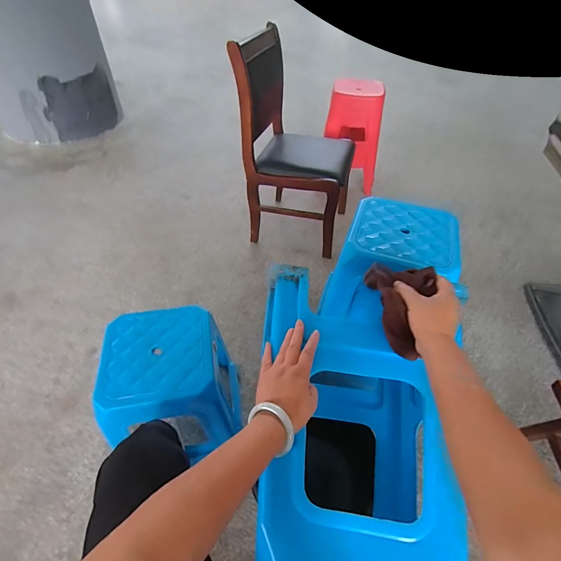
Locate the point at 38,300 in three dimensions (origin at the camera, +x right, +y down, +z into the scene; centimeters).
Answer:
(-103.7, 8.6, 141.0)

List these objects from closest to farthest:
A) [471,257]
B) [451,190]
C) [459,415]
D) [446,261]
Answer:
[459,415] < [446,261] < [471,257] < [451,190]

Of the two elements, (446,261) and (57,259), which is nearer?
(446,261)

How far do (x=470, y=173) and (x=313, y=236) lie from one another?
141.8 cm

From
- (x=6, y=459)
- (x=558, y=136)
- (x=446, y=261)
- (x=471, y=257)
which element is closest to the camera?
(x=446, y=261)

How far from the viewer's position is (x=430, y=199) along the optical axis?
205.1 cm

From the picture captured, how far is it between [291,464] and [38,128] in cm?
250.0

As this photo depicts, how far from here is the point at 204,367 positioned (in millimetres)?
772

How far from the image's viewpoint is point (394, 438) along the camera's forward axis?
0.746 m

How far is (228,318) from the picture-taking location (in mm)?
1440

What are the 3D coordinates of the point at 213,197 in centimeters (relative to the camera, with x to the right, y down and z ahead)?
(-39.7, -49.1, 194.9)

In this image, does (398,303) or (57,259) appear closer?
(398,303)

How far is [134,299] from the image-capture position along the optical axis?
151.0cm

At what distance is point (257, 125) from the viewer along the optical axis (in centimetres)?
130.2

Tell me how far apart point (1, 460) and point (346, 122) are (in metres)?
2.014

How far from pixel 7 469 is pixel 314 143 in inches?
67.32

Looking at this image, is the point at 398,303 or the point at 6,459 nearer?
the point at 398,303

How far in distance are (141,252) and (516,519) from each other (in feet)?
5.608

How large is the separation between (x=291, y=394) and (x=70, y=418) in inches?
40.30

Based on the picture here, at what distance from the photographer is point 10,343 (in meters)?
1.292

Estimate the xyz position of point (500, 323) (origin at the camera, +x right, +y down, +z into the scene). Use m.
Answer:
(0.962, 0.186, 1.438)

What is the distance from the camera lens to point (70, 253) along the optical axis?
1.595 metres

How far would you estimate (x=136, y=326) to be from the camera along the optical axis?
837mm
